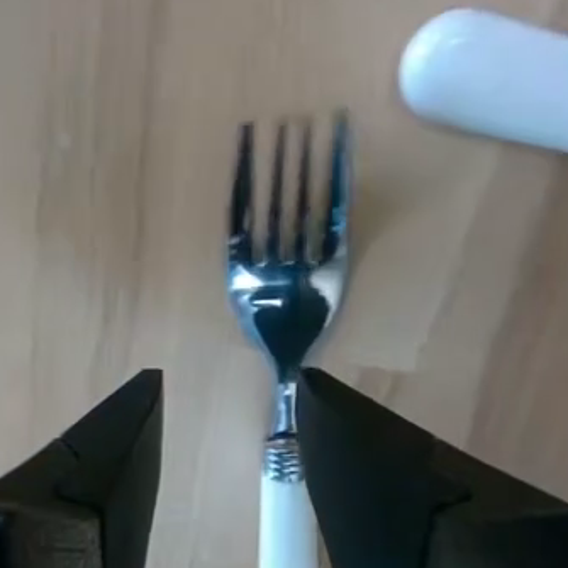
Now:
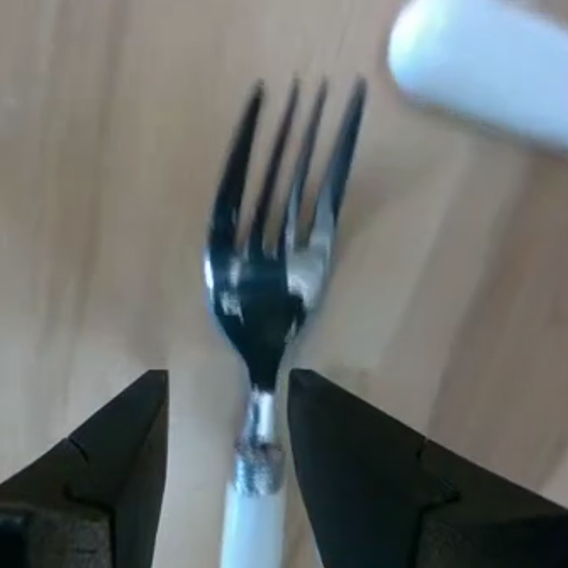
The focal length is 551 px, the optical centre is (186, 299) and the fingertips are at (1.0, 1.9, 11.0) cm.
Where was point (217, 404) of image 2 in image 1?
[252, 399]
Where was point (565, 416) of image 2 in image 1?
out of view
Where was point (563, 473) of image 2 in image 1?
out of view
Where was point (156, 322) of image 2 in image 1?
[199, 324]
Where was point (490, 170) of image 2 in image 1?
[517, 177]
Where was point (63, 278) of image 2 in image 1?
[115, 286]
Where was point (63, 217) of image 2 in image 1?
[112, 235]
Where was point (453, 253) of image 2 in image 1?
[483, 258]
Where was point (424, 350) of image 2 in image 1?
[460, 353]
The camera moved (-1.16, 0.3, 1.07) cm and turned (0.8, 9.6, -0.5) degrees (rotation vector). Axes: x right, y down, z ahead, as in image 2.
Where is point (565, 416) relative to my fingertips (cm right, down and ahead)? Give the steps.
Same point in image 1: out of view, so can't triangulate
Estimated depth: about 12.5 cm
Right of the camera = (x - centre x) * depth / focal length = (565 - 186) * 12.5 / 551 = 8.6 cm
Down from the camera = (y - centre y) * depth / focal length = (416 - 299) * 12.5 / 551 = 2.7 cm
Offset = (right, down, depth) - fingertips = (8.6, 2.7, 12.5) - (1.0, 1.9, 11.0) = (7.6, 0.8, 1.5) cm
Is that point where the fingertips would close? no
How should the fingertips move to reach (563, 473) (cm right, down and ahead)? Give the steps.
Same point in image 1: out of view, so can't triangulate
Estimated depth: about 13.2 cm
Right of the camera: about 9.2 cm
Down from the camera: about 4.2 cm
Offset = (right, down, depth) - fingertips = (9.2, 4.2, 13.2) - (1.0, 1.9, 11.0) = (8.2, 2.3, 2.2) cm
Is that point where the fingertips would close? no
